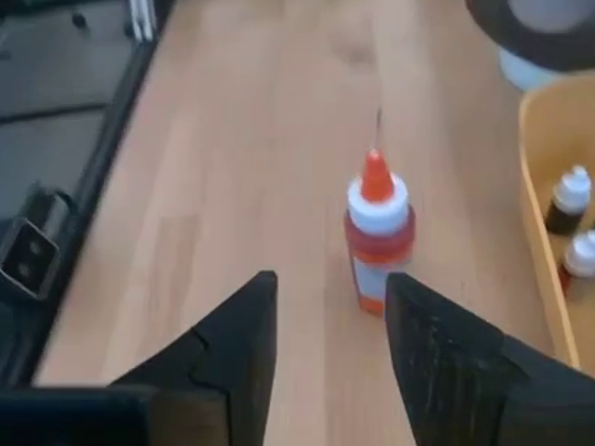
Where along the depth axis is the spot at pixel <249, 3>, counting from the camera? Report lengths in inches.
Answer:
21.3 in.
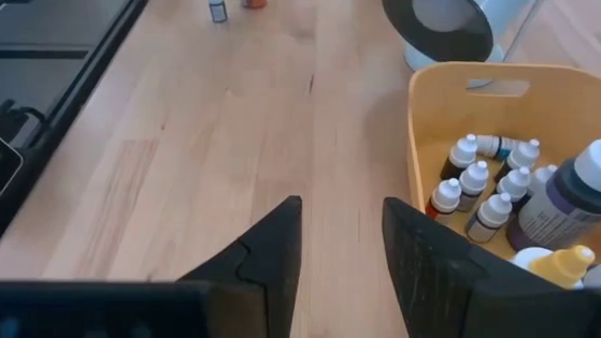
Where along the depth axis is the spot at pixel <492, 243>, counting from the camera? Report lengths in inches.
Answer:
9.5 in.
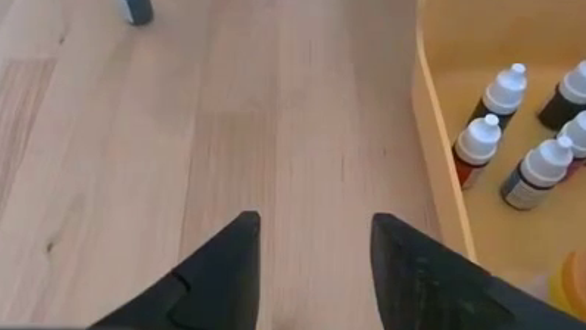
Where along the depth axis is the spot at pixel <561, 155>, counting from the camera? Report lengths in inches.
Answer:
8.4 in.
